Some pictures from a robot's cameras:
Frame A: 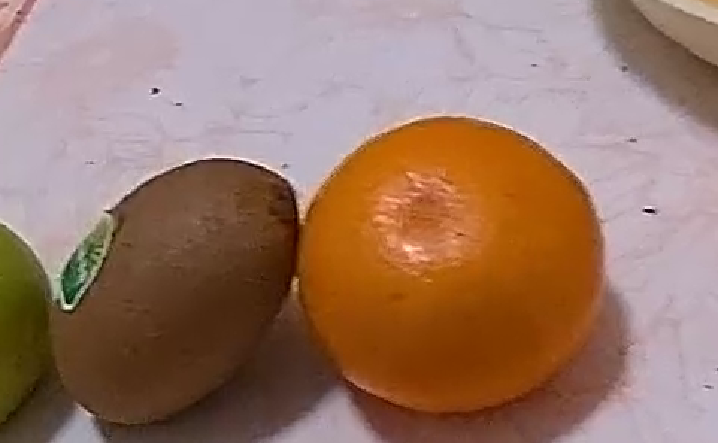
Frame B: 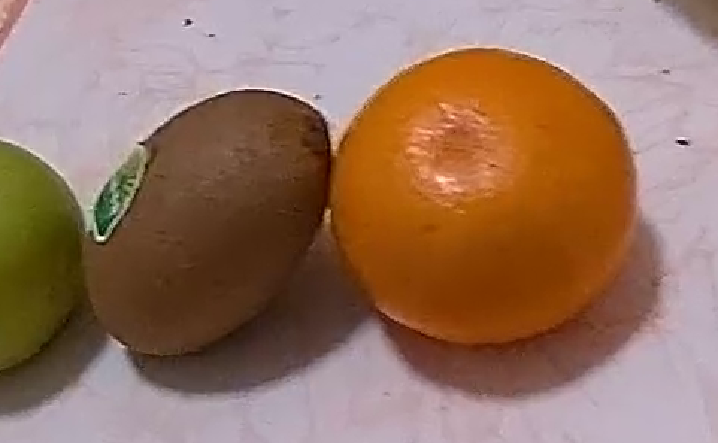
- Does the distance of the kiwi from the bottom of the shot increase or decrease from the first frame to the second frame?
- Increase
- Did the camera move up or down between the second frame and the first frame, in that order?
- Up
